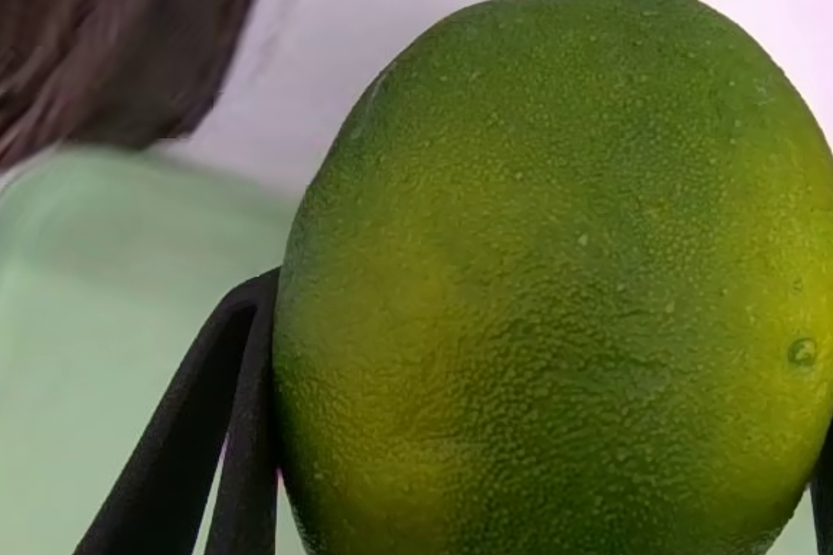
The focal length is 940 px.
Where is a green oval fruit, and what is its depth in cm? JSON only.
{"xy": [568, 278], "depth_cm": 8.4}
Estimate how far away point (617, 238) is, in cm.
8.4
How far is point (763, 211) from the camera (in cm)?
8.8
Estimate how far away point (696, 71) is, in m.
0.09
